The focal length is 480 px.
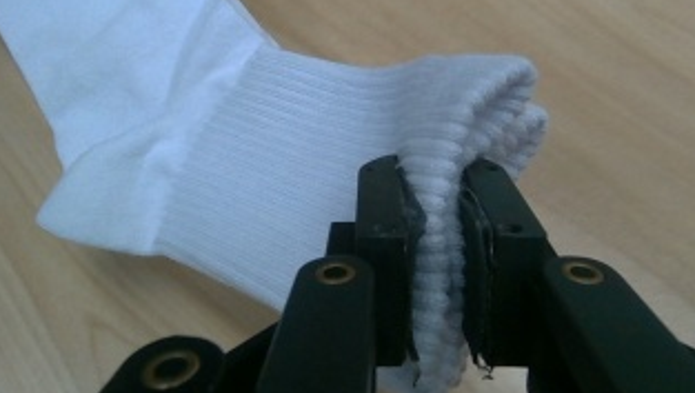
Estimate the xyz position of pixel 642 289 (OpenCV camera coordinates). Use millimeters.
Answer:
(93, 30, 147)

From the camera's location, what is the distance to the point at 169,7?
0.197 metres

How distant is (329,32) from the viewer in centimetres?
21.4

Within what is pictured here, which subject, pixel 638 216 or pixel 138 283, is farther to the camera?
pixel 138 283

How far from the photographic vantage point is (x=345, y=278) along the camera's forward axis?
0.235 feet

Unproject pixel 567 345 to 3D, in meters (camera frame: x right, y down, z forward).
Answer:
(0.028, 0.019, 0.060)

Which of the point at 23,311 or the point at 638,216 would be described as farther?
the point at 23,311

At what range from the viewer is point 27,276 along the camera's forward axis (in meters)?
0.191

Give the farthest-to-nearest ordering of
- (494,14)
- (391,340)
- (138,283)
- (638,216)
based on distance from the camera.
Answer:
(494,14) > (138,283) > (638,216) > (391,340)

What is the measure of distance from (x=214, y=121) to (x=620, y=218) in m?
0.143

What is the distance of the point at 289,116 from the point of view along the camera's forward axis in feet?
0.535

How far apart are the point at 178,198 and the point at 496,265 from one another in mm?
116

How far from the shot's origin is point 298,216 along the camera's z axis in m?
0.136

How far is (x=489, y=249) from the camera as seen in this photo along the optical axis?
77mm

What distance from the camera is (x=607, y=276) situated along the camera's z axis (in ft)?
0.223

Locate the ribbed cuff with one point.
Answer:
[394,140]

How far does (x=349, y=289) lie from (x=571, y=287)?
0.102 ft

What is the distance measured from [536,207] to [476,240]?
94 mm
